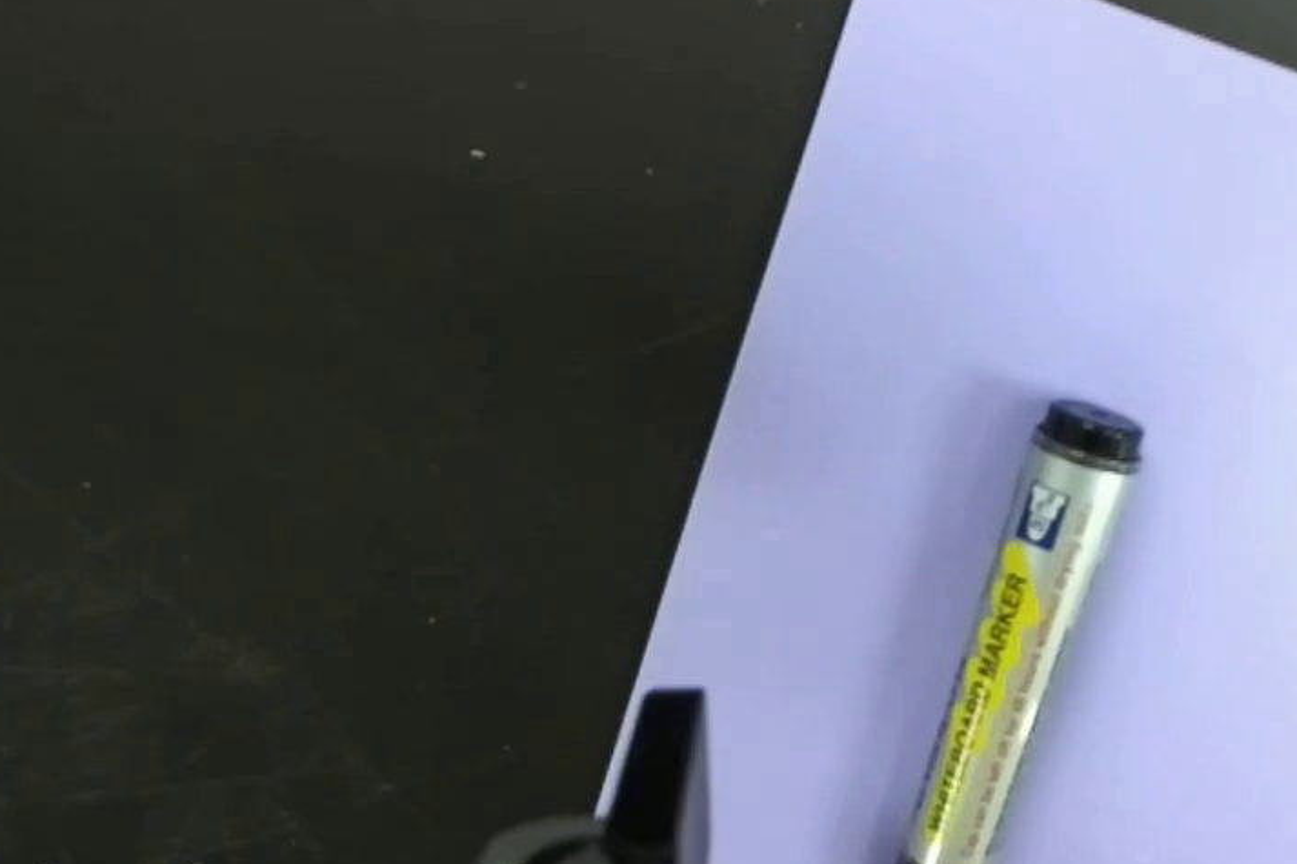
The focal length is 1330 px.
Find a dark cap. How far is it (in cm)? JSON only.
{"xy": [1088, 432], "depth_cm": 21.7}
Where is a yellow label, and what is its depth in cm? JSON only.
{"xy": [1008, 622], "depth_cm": 22.7}
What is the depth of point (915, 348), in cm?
22.9
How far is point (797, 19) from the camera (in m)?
0.210
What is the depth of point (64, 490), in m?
0.241
